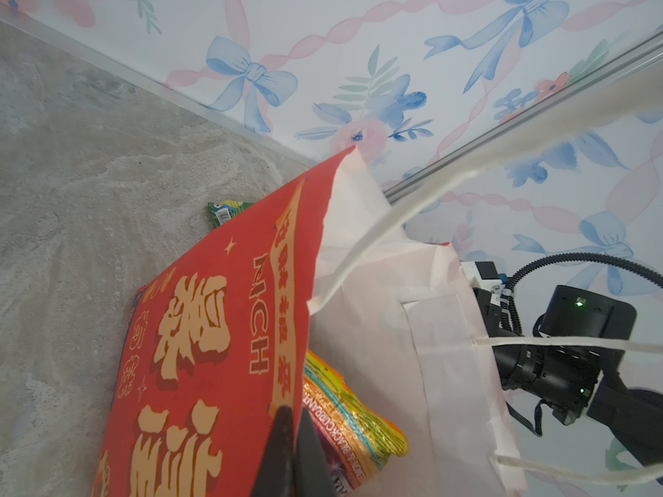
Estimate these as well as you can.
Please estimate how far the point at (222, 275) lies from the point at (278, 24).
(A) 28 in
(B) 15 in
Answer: (B)
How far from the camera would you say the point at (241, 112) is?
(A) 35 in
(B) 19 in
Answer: (B)
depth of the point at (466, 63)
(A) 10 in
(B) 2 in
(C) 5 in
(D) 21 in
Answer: (D)
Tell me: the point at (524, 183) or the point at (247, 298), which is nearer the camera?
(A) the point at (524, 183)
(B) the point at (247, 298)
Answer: (B)
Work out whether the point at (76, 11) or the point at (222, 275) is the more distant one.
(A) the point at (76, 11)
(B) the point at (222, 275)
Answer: (A)
